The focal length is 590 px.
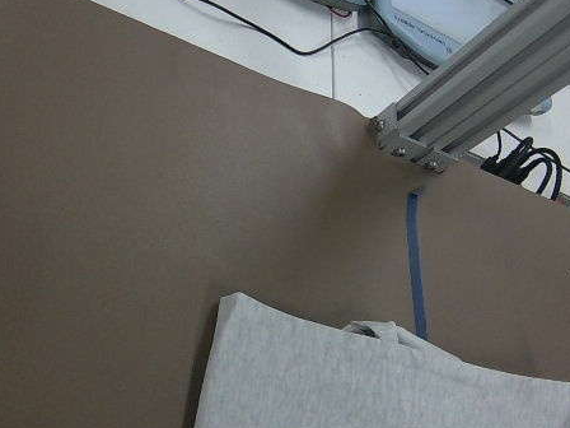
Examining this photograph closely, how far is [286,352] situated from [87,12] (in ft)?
0.806

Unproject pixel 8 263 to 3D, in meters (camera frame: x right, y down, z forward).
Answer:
(-0.134, 0.024, 0.281)

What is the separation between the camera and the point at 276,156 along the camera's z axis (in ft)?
1.332

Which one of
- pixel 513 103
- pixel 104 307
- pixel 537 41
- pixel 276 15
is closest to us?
pixel 104 307

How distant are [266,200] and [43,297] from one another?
0.154 m

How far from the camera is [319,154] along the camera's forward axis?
429 millimetres

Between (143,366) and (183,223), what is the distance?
8.7 cm

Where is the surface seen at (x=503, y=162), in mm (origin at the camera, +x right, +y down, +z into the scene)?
(237, -56, 656)

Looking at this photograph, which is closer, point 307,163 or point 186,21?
point 307,163

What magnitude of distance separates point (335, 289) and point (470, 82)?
16.3 cm

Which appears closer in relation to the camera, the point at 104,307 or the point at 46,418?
the point at 46,418

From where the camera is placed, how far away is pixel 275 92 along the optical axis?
1.417ft

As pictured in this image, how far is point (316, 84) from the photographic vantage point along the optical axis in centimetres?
63.0

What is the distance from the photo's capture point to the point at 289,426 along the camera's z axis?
0.322 meters

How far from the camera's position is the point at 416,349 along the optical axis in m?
0.373

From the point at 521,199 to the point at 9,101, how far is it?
1.418 ft

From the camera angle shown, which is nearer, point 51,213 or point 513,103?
point 51,213

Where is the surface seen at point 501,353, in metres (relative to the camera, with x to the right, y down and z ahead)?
(0.160, 0.103, 0.443)

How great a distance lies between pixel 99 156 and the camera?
0.333m

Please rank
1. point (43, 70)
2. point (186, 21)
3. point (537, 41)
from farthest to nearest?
point (186, 21), point (537, 41), point (43, 70)

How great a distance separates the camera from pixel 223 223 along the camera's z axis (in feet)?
1.176

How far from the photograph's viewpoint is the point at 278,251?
0.372 meters

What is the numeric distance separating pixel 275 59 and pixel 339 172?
228 mm
